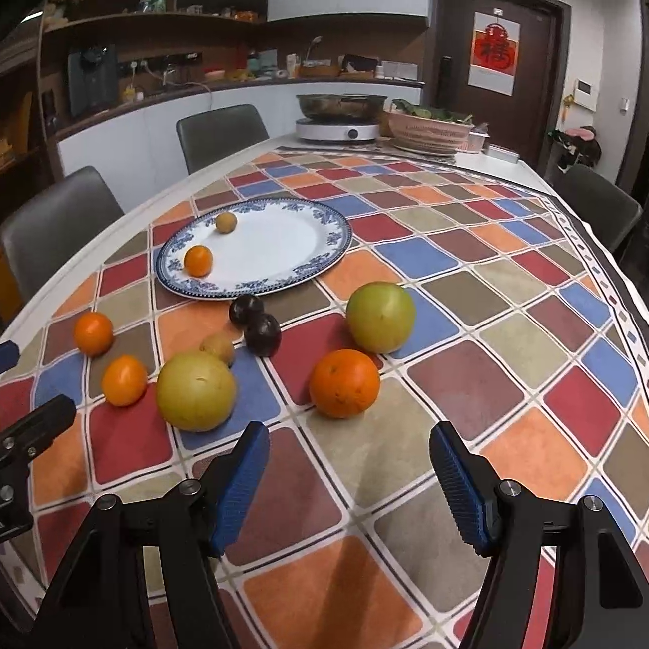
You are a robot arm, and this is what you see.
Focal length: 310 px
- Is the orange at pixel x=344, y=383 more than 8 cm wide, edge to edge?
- no
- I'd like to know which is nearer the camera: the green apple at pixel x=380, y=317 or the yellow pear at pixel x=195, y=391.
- the yellow pear
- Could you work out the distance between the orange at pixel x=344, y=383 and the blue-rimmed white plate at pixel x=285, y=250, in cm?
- around 19.8 cm
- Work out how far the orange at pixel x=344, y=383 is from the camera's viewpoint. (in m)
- around 0.166 m
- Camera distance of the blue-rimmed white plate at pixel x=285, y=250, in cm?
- around 31.0 cm
